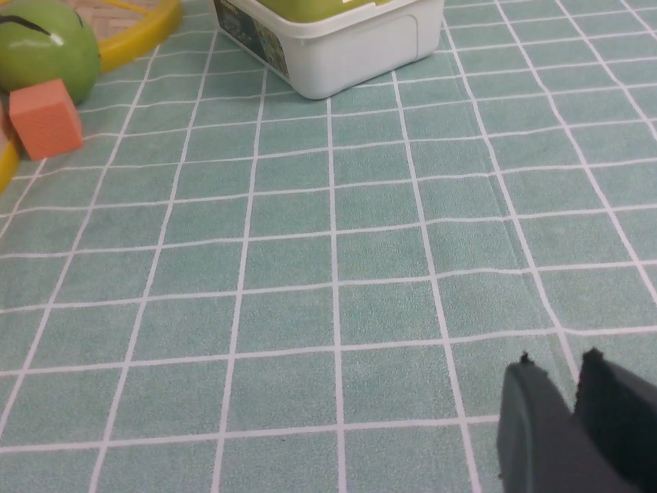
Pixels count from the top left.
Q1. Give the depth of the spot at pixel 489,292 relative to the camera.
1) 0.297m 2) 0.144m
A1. 1

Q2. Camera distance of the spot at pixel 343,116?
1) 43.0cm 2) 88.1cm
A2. 1

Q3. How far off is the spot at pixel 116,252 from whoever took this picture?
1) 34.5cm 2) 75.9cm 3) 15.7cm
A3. 1

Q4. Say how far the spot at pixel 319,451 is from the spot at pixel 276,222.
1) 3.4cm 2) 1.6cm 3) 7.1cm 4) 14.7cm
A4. 4

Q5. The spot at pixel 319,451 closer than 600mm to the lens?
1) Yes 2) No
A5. 1

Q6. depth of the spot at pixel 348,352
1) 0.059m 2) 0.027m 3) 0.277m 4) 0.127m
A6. 3

